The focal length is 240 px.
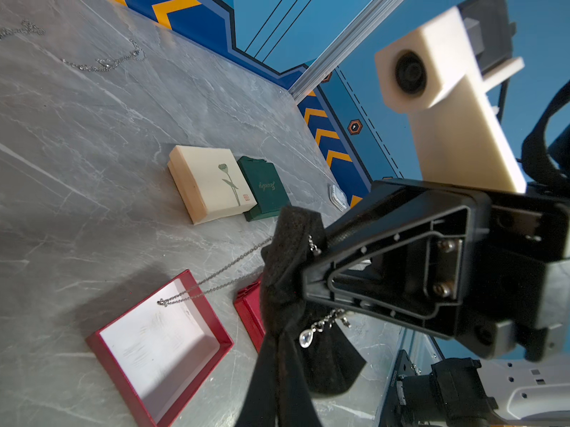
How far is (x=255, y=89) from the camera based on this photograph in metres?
0.592

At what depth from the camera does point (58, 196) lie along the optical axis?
0.201m

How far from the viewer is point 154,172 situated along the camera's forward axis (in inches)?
11.00

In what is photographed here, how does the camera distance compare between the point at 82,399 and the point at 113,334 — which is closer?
the point at 82,399

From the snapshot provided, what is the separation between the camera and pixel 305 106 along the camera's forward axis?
838mm

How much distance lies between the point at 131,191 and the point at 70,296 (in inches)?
4.25

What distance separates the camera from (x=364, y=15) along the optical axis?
67.9 cm

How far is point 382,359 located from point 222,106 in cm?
55.1

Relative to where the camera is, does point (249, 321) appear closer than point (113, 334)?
No

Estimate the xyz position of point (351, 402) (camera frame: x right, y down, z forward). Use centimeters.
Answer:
(9.8, 26.2, 36.1)

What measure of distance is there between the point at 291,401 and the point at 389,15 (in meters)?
0.887

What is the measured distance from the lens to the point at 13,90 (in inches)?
8.20

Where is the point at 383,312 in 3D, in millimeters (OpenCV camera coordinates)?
(47, 45, 118)

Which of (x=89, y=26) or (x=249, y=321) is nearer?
(x=249, y=321)

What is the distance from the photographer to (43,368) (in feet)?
0.512

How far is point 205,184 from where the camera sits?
28.0cm

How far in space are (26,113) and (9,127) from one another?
0.069ft

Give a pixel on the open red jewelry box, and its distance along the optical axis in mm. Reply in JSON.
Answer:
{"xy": [117, 369], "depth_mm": 167}
